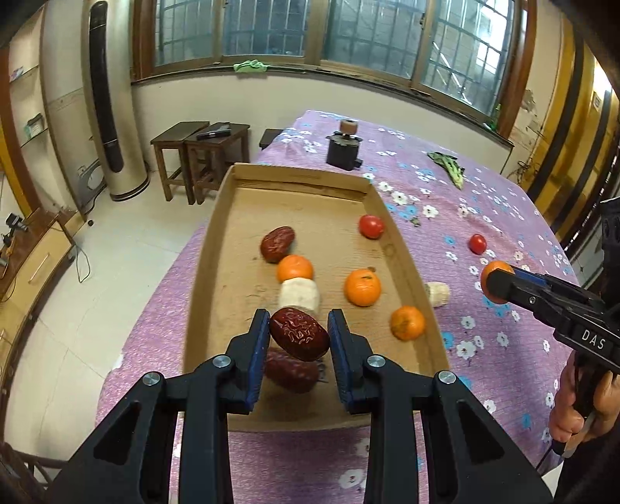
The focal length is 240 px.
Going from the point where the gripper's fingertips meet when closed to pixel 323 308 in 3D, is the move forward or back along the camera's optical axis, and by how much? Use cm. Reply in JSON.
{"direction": "forward", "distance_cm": 8.7}

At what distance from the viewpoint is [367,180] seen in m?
0.329

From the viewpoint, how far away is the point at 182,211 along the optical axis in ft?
4.709

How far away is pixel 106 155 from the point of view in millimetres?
1176

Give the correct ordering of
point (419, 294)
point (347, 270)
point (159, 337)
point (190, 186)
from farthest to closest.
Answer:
point (190, 186) > point (347, 270) > point (419, 294) > point (159, 337)

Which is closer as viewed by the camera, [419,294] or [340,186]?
[419,294]

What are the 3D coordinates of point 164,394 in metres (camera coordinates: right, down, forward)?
(-0.045, 0.047, 0.061)

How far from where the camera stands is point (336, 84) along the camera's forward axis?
109.1 centimetres

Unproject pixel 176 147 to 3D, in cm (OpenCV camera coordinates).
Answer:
(-70.3, -62.2, 115.9)

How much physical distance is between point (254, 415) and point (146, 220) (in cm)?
158.2

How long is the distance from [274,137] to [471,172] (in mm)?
1039

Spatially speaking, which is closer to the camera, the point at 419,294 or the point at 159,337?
the point at 159,337

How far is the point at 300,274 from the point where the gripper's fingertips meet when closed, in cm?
8.2

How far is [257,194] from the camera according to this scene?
32.1 cm

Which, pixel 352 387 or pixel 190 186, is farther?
pixel 190 186

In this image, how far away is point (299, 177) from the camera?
12.67 inches

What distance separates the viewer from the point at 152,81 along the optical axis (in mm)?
1145

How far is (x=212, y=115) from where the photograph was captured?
1.337m

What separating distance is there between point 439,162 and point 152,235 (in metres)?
1.487

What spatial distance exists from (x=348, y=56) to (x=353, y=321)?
5.166 feet

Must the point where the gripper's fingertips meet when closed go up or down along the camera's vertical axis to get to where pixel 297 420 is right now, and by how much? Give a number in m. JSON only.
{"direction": "down", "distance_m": 0.090}

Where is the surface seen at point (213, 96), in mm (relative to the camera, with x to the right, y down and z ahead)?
(-551, -1027, 1237)

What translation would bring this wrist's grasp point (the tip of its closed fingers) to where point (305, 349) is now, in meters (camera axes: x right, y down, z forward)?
(0.004, 0.010, -0.025)

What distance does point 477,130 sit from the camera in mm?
1014

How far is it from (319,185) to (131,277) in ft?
3.964

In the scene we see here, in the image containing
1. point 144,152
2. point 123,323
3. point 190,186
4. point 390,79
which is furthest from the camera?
point 144,152

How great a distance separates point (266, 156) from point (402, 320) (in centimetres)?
36.3
